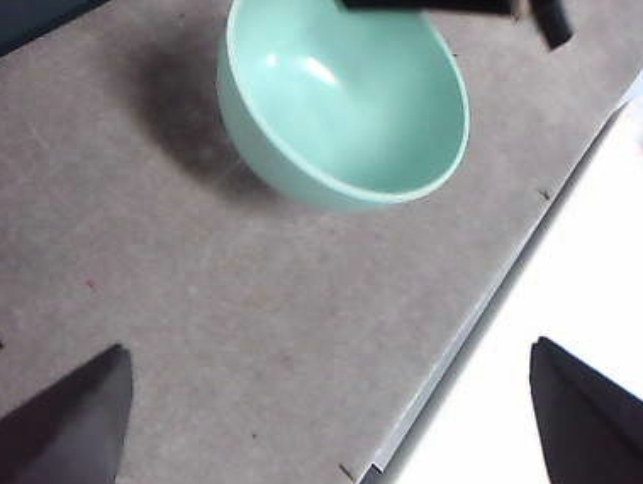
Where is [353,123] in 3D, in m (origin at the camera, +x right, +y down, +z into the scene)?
(0.017, -0.063, 0.403)

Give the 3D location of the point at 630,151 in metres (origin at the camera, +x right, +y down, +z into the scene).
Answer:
(0.213, -0.062, 0.527)

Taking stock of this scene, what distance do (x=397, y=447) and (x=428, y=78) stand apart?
181mm

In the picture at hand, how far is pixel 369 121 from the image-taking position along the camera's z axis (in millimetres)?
401

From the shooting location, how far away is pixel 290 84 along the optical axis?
1.301ft

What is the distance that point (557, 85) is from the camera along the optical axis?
52.4 cm

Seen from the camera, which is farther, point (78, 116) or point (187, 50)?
point (187, 50)

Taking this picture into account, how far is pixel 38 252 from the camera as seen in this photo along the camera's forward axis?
0.336 metres

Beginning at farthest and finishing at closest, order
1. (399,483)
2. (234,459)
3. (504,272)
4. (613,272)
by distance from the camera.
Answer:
1. (613,272)
2. (504,272)
3. (399,483)
4. (234,459)

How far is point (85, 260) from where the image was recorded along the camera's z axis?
0.343m

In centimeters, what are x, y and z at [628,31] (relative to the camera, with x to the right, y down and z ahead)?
(23.9, -16.4, 58.6)

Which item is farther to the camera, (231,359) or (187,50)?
(187,50)

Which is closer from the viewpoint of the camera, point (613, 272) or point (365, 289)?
point (365, 289)

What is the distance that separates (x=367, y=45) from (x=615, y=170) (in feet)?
0.713

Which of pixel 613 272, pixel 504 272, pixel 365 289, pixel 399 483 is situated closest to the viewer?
pixel 399 483

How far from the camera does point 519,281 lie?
1.454 ft

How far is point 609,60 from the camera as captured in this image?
562 millimetres

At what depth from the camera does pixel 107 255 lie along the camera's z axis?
1.141ft

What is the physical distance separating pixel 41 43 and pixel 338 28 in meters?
0.147

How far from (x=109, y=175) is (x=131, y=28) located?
0.089 m

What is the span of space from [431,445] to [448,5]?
211 millimetres

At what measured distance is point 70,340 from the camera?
12.91 inches

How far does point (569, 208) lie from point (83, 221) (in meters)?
0.293
